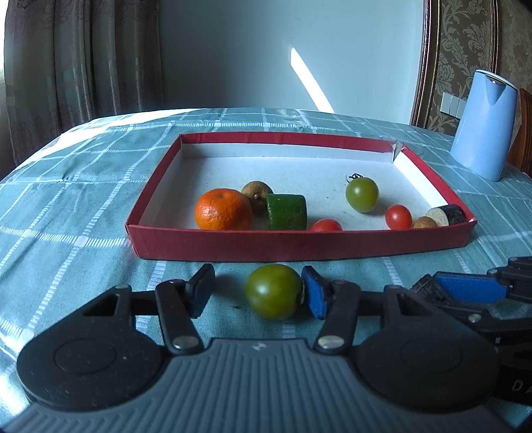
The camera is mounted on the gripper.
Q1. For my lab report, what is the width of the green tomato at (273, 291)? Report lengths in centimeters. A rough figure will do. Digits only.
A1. 3

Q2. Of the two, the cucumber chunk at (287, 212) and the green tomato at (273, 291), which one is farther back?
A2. cucumber chunk

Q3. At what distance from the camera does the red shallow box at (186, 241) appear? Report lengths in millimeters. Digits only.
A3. 161

